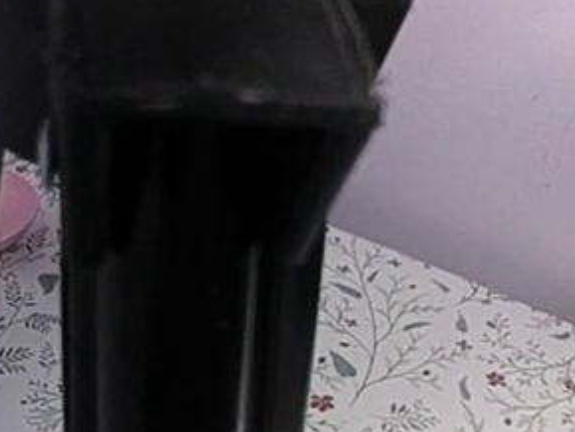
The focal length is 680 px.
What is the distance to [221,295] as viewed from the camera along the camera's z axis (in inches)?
2.32

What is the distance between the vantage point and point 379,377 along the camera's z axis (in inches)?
20.29

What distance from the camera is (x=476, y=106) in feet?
2.192

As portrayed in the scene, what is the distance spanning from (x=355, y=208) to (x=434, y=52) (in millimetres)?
193

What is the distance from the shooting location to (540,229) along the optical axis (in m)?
0.681

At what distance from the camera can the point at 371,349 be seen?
0.545 metres

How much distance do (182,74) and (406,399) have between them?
486 millimetres

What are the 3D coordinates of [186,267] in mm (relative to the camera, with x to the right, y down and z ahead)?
(-9, 4, 57)

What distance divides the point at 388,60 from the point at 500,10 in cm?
12.7

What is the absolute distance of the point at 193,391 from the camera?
6.1cm

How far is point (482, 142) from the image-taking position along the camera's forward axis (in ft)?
2.222

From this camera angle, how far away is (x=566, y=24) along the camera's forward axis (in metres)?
0.607

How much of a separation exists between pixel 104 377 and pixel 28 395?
1.337ft

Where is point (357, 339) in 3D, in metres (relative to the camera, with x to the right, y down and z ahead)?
(0.059, 0.100, 0.554)

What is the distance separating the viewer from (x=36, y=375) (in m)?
0.440

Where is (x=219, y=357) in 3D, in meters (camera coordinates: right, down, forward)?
(-0.006, 0.013, 0.061)

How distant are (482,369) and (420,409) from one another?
0.090 m

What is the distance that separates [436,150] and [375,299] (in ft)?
0.600
